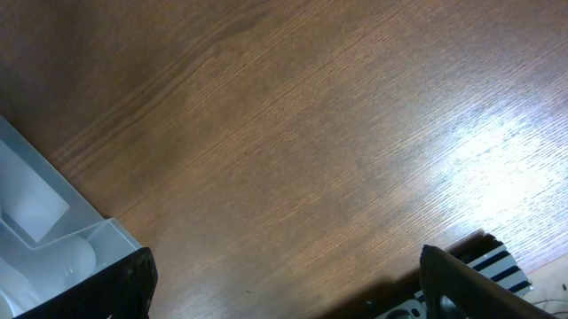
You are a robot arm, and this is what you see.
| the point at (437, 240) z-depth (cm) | 30.9 |
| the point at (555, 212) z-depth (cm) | 29.2 |
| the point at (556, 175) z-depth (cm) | 28.5 |
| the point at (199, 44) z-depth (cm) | 29.2 |
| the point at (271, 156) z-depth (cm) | 30.7 |
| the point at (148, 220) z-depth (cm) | 33.4 |
